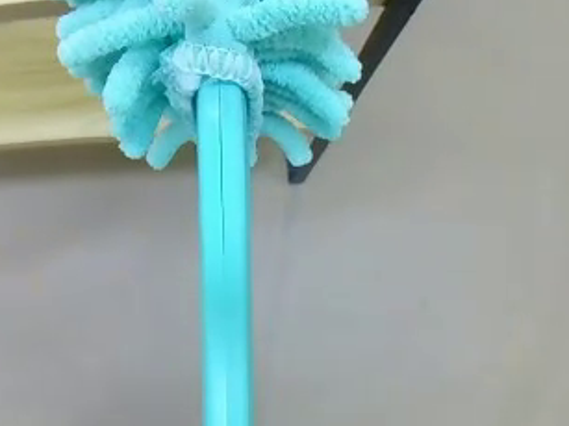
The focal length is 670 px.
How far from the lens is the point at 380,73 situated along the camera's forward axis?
1.905ft

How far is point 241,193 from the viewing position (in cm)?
12.8

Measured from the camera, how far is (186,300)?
0.534 metres

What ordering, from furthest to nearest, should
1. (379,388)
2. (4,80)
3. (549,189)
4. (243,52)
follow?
(549,189) > (379,388) > (4,80) > (243,52)

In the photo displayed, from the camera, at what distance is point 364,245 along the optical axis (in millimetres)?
556

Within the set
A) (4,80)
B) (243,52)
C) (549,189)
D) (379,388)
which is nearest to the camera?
(243,52)

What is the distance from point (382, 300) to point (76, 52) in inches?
17.54

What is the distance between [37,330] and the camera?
51.7 cm

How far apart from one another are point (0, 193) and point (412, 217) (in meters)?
0.347

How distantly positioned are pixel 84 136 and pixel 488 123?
0.363m

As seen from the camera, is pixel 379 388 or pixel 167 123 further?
pixel 379 388

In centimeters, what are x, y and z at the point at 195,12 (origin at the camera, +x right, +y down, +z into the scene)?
(-1.7, -4.0, 12.7)

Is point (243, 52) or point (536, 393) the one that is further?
point (536, 393)

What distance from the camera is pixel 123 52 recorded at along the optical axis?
0.453 feet

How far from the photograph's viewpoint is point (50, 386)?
0.511 metres

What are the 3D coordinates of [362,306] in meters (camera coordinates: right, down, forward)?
(0.065, 0.076, 0.548)

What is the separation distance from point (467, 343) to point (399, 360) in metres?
0.063

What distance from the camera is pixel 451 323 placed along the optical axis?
21.83 inches

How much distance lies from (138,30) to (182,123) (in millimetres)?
22

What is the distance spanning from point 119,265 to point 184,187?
83 mm

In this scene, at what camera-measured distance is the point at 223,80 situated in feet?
0.426

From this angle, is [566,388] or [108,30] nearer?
[108,30]

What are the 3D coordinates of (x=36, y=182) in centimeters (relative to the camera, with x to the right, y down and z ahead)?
(-20.5, -2.9, 53.5)
